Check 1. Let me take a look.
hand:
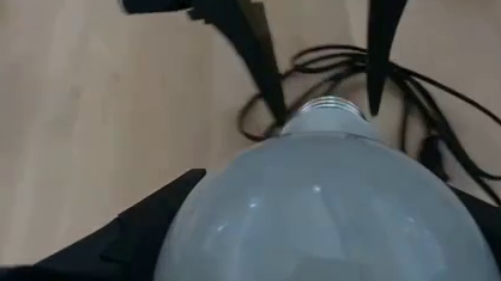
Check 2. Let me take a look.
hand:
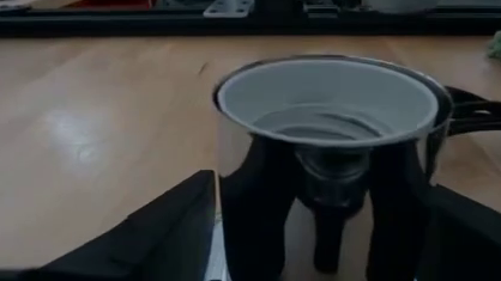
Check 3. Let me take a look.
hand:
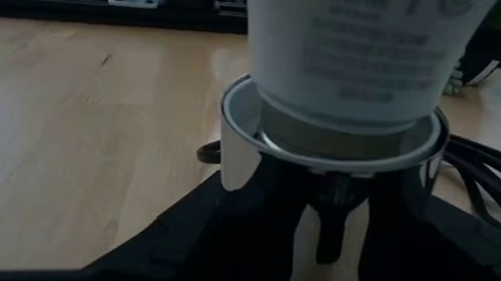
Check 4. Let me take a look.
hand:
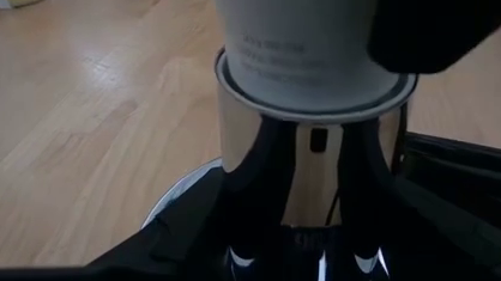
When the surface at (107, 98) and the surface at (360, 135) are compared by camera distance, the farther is the surface at (107, 98).
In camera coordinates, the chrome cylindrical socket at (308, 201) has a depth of 7.7 cm.
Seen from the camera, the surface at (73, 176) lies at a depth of 16.9 cm.
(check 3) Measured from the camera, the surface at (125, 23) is 47.1 cm away.
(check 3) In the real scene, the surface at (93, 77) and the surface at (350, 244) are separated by 31.2 cm, point to point.
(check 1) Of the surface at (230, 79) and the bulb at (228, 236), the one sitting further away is the surface at (230, 79).
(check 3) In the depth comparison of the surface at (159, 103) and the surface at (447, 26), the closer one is the surface at (447, 26).
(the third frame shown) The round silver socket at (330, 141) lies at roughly 7.2 cm from the camera.
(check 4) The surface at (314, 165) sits 7.3 cm from the camera.
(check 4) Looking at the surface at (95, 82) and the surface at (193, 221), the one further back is the surface at (95, 82).
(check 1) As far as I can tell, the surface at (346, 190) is 6.9 cm from the camera.
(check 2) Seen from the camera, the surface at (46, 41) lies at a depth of 43.7 cm.
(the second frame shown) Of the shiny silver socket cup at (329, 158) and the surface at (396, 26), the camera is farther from the surface at (396, 26).
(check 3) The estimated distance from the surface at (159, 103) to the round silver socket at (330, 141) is 24.8 cm.
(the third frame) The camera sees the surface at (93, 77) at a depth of 33.9 cm.
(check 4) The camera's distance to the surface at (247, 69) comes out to 7.0 cm.
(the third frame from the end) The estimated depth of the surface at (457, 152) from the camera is 19.3 cm.
